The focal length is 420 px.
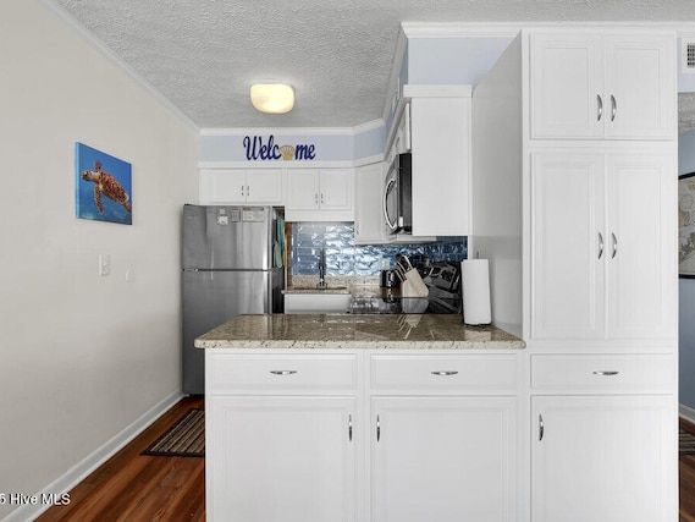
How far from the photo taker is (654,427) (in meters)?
1.60

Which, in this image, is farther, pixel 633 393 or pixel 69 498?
pixel 69 498

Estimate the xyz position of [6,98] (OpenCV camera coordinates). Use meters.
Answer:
(-1.45, -0.69, 1.81)

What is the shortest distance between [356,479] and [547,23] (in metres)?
2.47

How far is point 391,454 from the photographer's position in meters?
1.60

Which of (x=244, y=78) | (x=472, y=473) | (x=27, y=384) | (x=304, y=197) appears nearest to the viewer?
(x=472, y=473)

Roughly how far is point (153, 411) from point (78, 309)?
1.19m

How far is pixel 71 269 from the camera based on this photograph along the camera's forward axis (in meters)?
2.22

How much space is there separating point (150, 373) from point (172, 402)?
49 cm

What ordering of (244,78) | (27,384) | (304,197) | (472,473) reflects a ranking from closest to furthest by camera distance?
(472,473) → (27,384) → (244,78) → (304,197)

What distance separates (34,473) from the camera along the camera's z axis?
6.38 ft

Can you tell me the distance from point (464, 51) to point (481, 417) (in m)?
1.86

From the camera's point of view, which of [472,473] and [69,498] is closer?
[472,473]

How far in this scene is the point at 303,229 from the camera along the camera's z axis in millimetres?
4562

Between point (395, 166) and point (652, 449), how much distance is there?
1.70 meters

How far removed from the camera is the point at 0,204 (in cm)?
177

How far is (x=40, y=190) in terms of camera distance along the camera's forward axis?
2.01m

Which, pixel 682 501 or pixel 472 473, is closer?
pixel 472 473

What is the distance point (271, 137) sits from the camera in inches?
160

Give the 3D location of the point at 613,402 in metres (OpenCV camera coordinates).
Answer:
(1.02, 0.54, 1.61)

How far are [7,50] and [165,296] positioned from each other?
1.91m

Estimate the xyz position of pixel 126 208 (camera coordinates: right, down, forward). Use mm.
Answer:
(-1430, -340, 2749)

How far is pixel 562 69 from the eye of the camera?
163 cm
